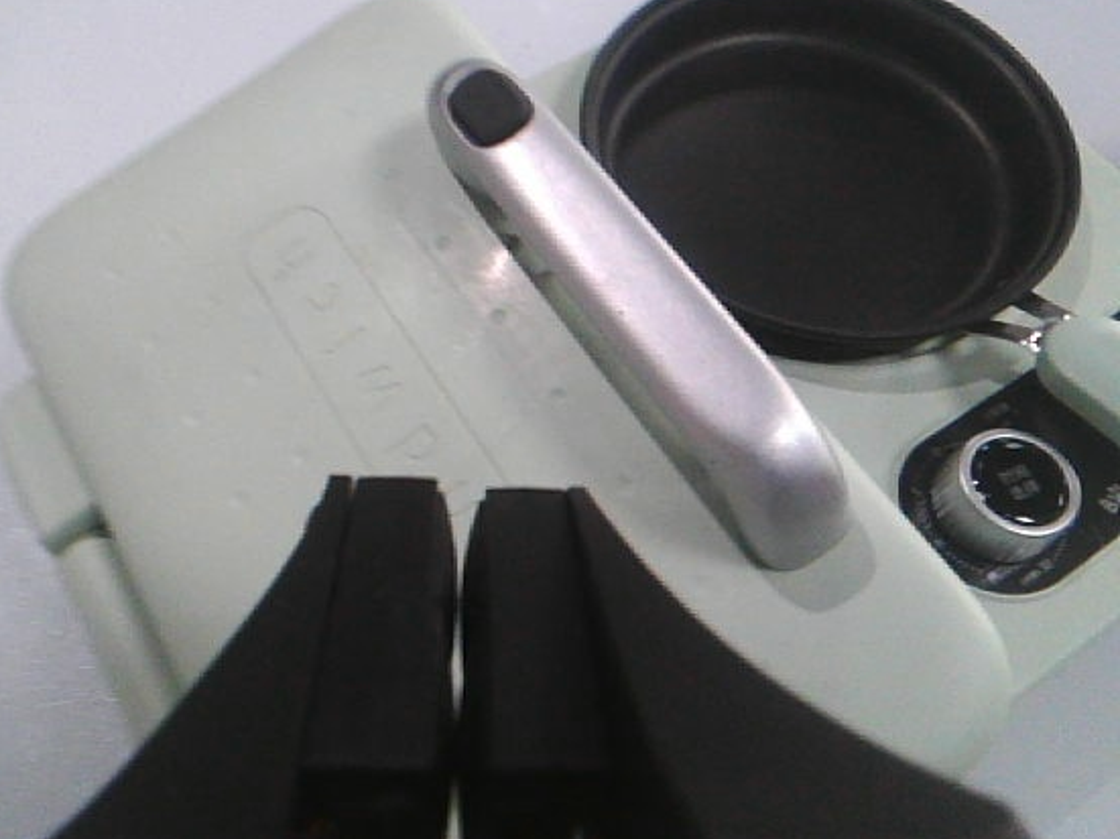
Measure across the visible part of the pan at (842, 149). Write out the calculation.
Actual size ≈ 16.4 cm
Edge pixels: (583, 103), (1074, 226)
Apparent size = √((1074 − 583)² + (226 − 103)²) = 506 px
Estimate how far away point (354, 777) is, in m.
0.073
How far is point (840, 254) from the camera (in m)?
0.343
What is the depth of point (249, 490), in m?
0.253
